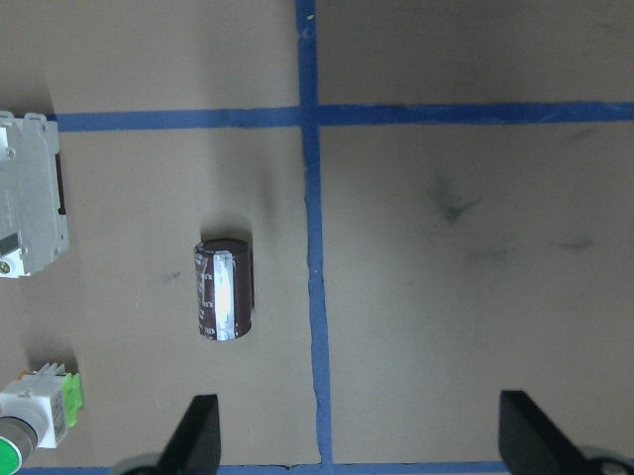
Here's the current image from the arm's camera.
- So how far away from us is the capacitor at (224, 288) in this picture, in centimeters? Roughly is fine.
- 24 cm
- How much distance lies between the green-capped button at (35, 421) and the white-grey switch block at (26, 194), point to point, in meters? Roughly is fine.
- 0.13 m
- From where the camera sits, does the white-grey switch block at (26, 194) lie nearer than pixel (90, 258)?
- Yes
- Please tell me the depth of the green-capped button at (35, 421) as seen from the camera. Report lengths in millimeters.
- 256 mm
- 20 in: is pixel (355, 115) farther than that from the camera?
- No
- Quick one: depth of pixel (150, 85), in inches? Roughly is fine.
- 9 in
